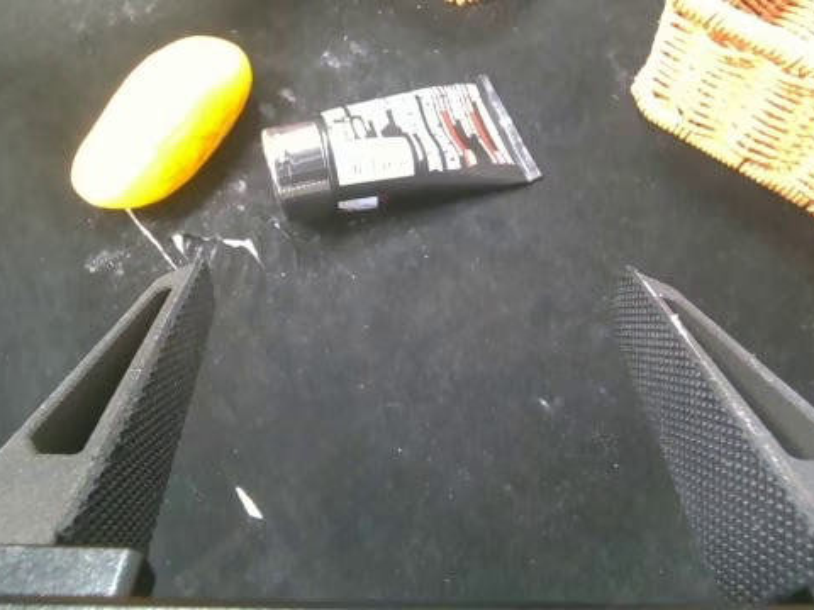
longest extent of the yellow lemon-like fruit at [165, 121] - 0.116 m
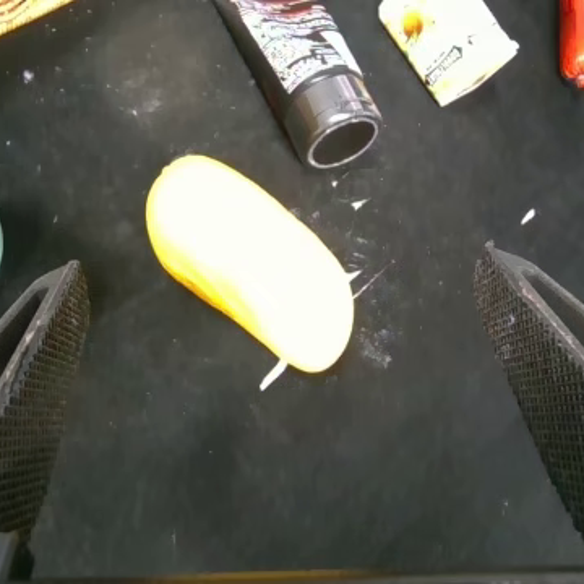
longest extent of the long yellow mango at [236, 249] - 0.115 m
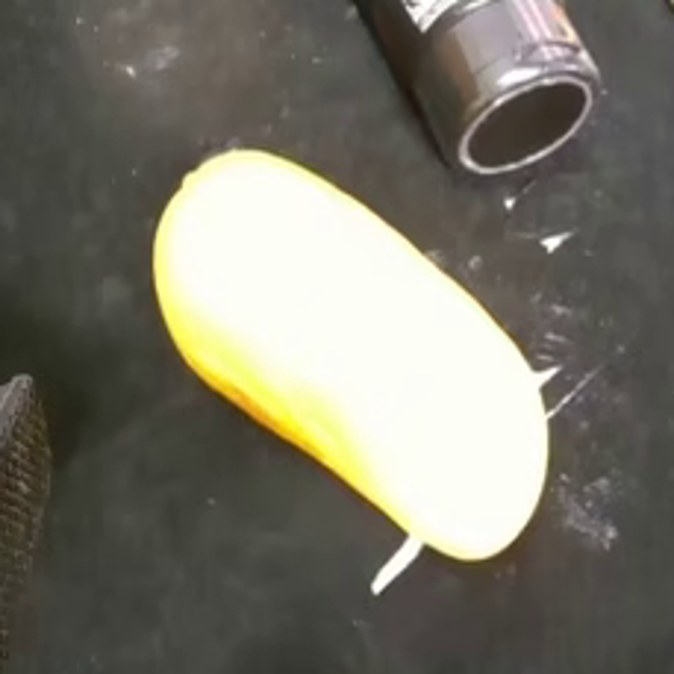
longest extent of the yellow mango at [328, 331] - 0.115 m
